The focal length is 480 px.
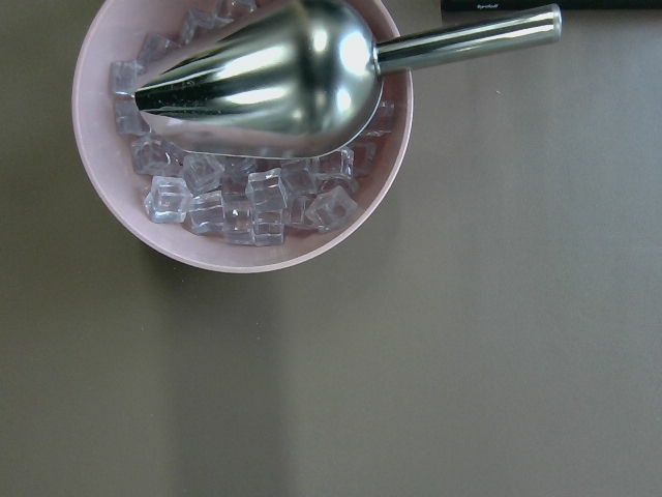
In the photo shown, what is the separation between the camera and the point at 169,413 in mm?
380

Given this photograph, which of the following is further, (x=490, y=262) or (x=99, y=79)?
(x=490, y=262)

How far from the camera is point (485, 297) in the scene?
37.9cm

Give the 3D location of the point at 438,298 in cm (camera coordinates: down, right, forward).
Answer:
(4.1, 8.4, 38.0)

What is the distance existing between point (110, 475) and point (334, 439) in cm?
18.1

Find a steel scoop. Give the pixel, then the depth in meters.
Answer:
(260, 71), 0.277 meters

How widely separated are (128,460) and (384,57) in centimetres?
35.4

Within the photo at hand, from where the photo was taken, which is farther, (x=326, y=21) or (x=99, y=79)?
(x=99, y=79)

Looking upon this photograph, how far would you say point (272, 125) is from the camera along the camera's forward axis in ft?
0.95

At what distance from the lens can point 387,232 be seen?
0.38 metres

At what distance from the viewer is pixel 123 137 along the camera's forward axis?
323 millimetres

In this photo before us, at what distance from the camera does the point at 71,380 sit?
38.1cm

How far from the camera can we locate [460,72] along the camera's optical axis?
380mm

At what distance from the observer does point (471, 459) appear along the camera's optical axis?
1.244 feet

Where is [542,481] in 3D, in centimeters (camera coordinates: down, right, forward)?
(18.6, 16.7, 37.9)

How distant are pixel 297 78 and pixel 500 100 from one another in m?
0.19

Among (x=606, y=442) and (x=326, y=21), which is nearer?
(x=326, y=21)

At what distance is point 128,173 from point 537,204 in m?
0.30
